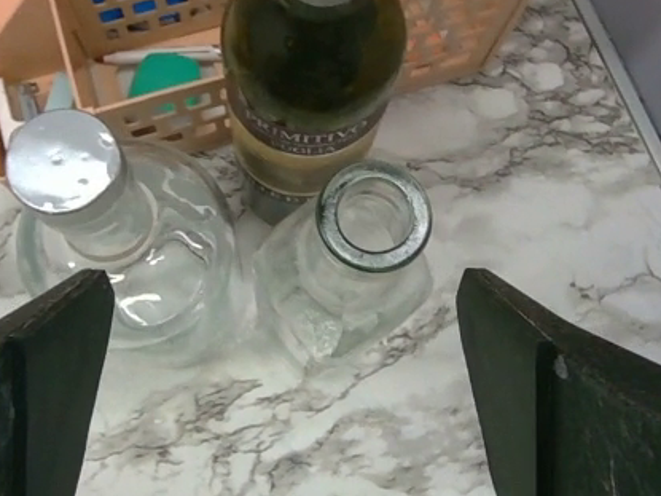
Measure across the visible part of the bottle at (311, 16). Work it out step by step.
Real size: about 6.7 cm
Opposite edges: (225, 16), (403, 16)
Size in pixels = 403 - 225 = 178 px
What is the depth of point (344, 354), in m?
0.399
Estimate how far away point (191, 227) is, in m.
0.278
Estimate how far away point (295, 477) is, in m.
0.395
